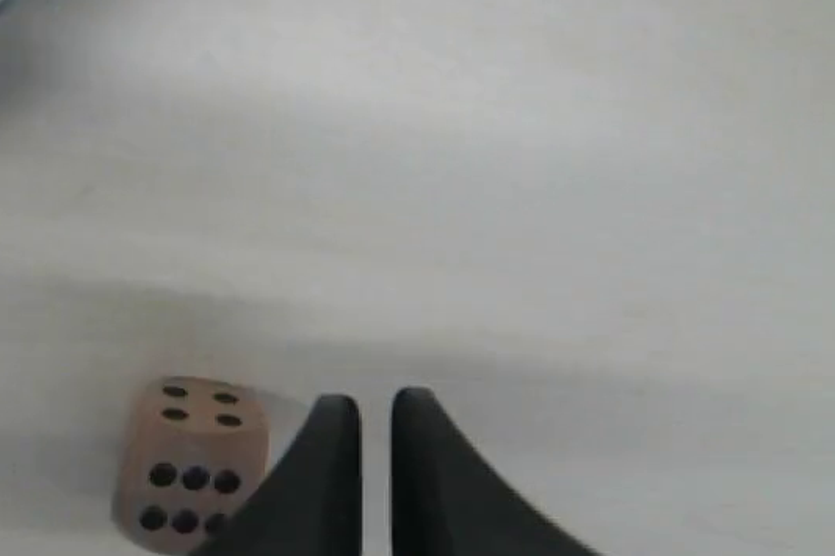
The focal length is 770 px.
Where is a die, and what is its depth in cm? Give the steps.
Location: (198, 433)
Endpoints: (174, 554), (211, 381)
Span in the image = √((211 - 174)² + (554 - 381)²) = 177 px
Real span ≈ 3.8 cm
Depth = focal length × real span / span in the image = 770 × 3.8 / 177 = 16.5 cm
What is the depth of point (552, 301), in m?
0.190
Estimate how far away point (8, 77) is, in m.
0.155
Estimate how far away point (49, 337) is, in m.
0.168
